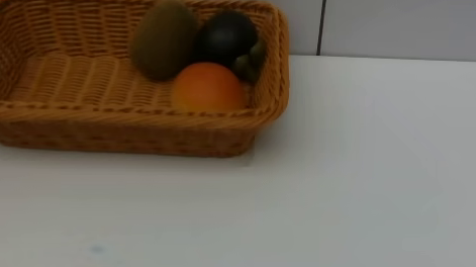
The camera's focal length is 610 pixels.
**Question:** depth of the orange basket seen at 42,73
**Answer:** ~27.6 inches

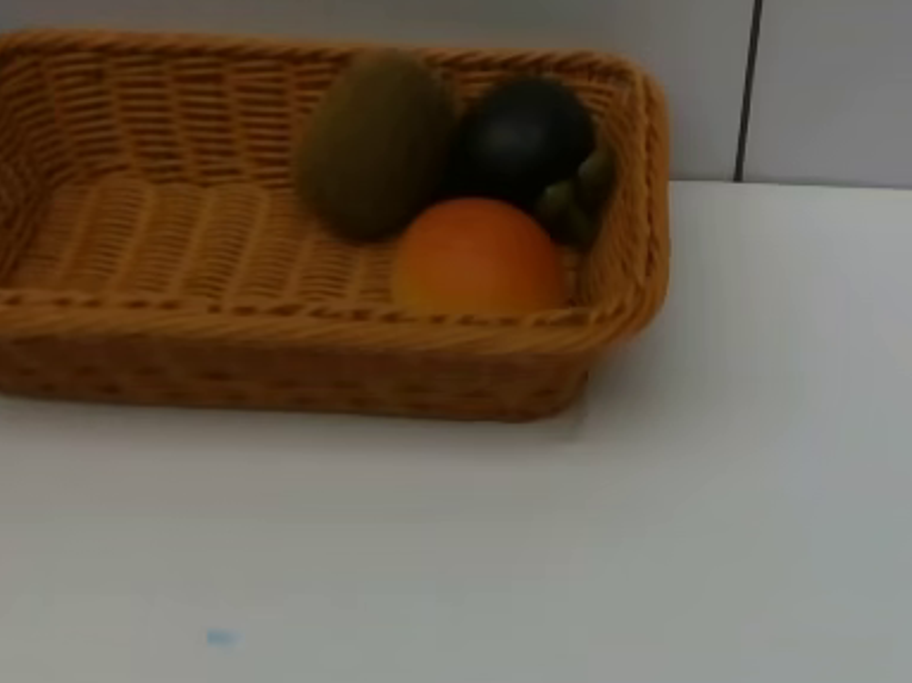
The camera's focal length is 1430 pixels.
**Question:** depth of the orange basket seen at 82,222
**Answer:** ~27.6 inches

